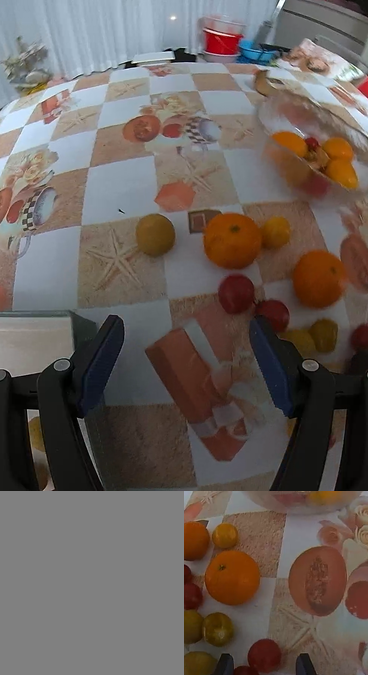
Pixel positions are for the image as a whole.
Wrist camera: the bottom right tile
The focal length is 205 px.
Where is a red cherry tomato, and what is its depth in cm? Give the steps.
Position in the image: (265, 655)
Edge pixels: (264, 638), (264, 673)
Size in the image = 673 - 638 = 35 px
Real size ≈ 2.2 cm
Distance from the camera = focal length × real size / size in the image = 205 × 2.2 / 35 = 12.9 cm
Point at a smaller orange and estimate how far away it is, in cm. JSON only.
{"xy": [190, 541], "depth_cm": 15.6}
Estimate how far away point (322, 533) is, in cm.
14.6
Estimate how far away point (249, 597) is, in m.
0.140
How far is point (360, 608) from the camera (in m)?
0.124
